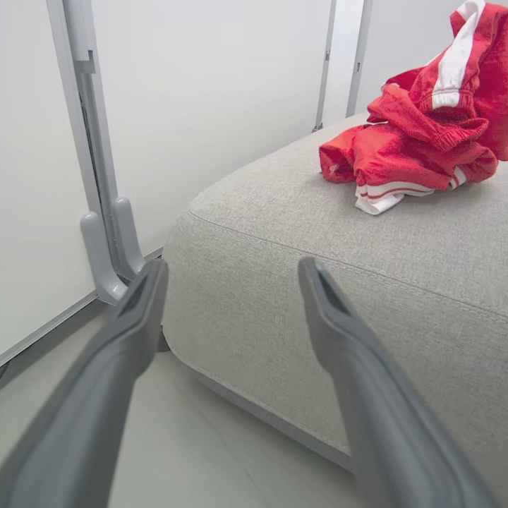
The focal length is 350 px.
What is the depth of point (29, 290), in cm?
56.4
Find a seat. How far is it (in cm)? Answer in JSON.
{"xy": [427, 296], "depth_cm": 28.8}
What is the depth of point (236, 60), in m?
0.875
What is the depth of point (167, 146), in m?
0.756
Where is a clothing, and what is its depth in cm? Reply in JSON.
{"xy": [420, 140], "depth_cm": 34.4}
